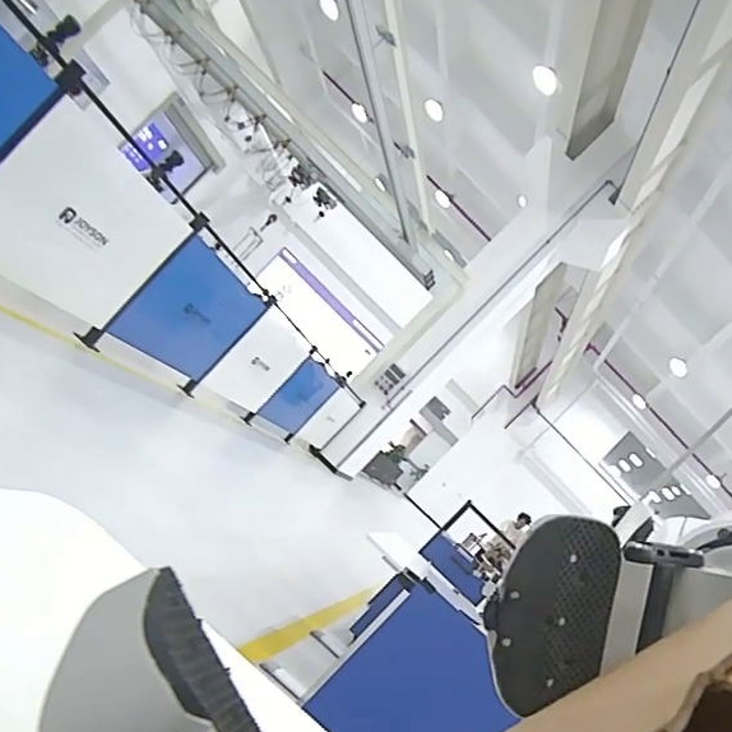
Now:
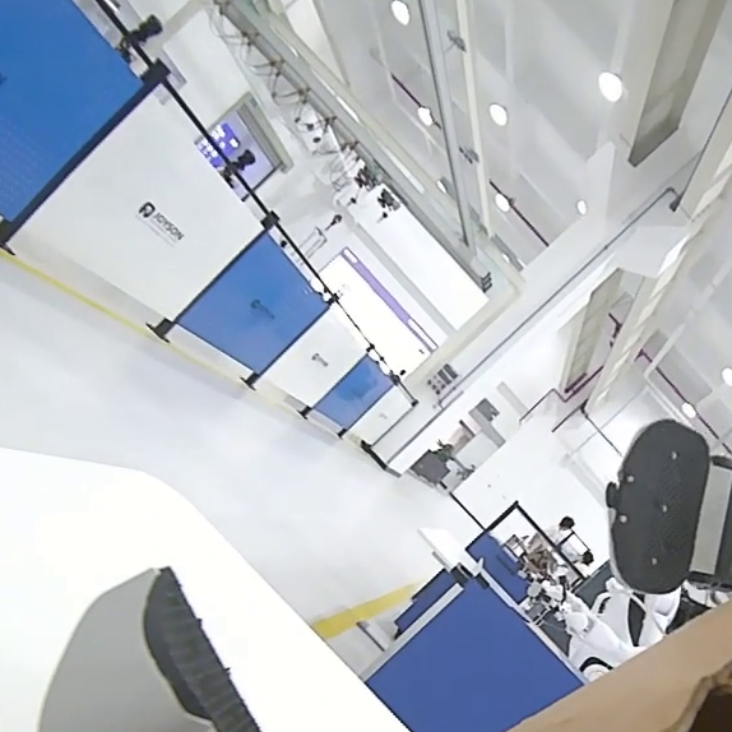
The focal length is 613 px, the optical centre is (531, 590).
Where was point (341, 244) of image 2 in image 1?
[278, 244]
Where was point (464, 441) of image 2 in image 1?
[416, 441]
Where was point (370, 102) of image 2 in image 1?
[302, 99]
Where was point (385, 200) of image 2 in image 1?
[321, 199]
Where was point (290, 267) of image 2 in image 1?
[223, 269]
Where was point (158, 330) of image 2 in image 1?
[87, 340]
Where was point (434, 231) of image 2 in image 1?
[373, 229]
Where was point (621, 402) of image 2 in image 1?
[572, 396]
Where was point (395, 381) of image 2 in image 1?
[341, 383]
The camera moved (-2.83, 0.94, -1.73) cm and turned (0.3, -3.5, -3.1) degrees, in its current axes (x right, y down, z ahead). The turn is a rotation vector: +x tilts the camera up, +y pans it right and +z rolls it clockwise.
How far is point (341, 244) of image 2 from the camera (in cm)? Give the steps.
Match in image 1: (278, 244)
Lens distortion: too large to triangulate
Estimated depth ≈ 581.4 cm
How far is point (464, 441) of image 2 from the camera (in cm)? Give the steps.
Match in image 1: (416, 441)
Lens distortion: small
With the camera's turn undone = (416, 441) rotated by (-0.3, 3.5, 3.1) degrees = (462, 441)
Disparity in x = 462 - 464 = -2 px, too small to triangulate
Estimated depth ≈ 630.4 cm
